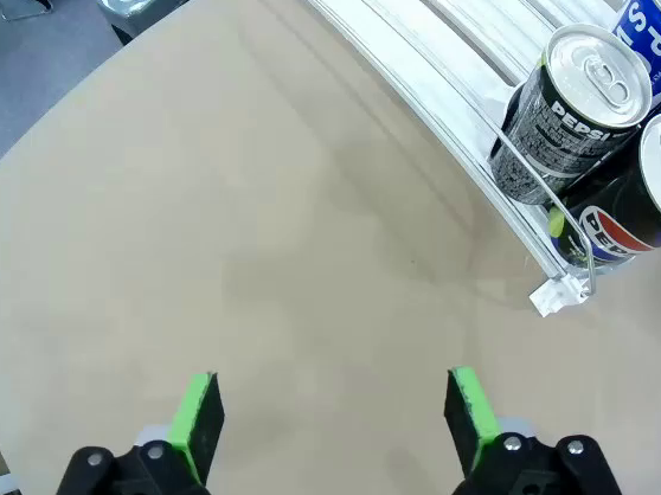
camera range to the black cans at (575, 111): 142 millimetres
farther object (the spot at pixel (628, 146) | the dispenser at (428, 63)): the dispenser at (428, 63)
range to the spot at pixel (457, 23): 283 millimetres
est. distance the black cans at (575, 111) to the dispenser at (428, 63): 159 millimetres
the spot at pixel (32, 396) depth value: 280 millimetres
